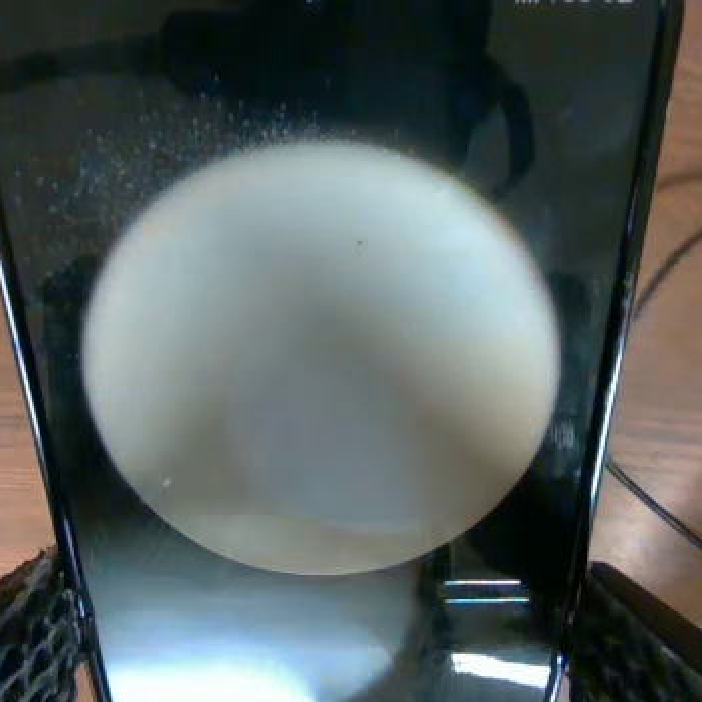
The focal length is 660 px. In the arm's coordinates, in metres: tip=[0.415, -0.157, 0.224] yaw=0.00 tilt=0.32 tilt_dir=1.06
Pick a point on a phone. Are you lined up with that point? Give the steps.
Phone: pixel (511, 89)
Spot straight below the gripper: (331, 594)
Error right in the picture ≈ 0.016 m
Error up in the picture ≈ 0.067 m
Picture right, in the arm's axes = (cos(yaw), sin(yaw)) = (cos(0.00), sin(0.00)) = (1.000, 0.000)
Picture up, in the arm's axes = (-sin(yaw), cos(yaw)) = (0.000, 1.000)
Move = error right × picture right + error up × picture up = 0.016 × (1.000, 0.000) + 0.067 × (0.000, 1.000) = (0.016, 0.067) m
New position = tip + move = (0.415, -0.157) + (0.016, 0.067) = (0.431, -0.090) m
Length of the move = √(0.016² + 0.067²) = 0.069 m
Lined up (within 0.02 m)? 0.069 ≥ 0.02, so no
